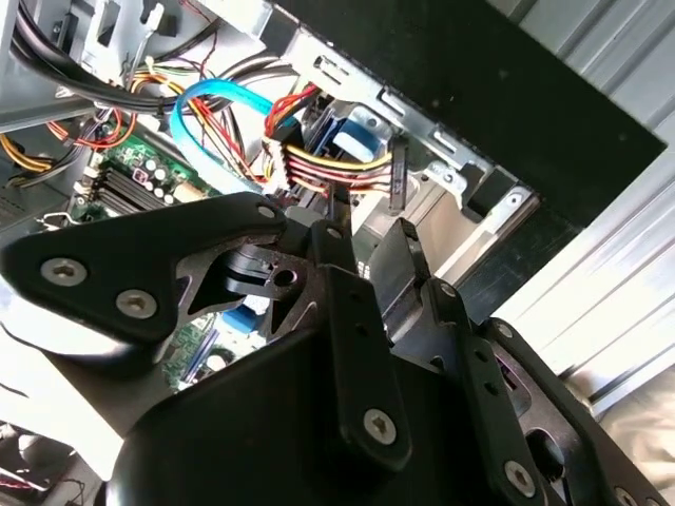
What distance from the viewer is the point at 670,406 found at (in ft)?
1.830

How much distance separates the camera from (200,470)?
2.11 inches

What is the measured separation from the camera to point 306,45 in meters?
0.139

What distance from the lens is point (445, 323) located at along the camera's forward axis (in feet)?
0.345

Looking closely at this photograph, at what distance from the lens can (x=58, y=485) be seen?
32.6 cm

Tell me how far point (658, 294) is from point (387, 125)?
31.5 cm

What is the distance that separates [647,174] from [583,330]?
0.140 meters

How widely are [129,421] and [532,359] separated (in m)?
0.096

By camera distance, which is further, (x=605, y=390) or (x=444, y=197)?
(x=605, y=390)

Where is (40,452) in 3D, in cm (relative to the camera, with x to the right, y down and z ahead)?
(-23.6, 16.2, 33.1)

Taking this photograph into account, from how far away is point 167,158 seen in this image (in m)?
0.332

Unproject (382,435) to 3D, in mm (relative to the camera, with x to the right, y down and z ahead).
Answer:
(7, 28, 63)

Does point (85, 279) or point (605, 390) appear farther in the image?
point (605, 390)

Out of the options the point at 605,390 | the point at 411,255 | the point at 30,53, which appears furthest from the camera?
the point at 605,390

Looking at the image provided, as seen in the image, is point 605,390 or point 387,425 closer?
point 387,425

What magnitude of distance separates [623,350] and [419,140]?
1.101ft

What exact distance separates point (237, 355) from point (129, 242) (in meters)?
0.354

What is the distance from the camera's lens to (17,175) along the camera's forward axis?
13.80 inches

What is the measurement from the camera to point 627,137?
0.132 m

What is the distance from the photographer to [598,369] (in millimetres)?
375

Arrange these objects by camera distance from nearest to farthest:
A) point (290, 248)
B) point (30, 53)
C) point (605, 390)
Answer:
point (290, 248) < point (30, 53) < point (605, 390)

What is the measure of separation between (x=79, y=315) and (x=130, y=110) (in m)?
0.239

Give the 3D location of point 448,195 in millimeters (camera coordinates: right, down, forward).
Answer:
(83, -41, 307)
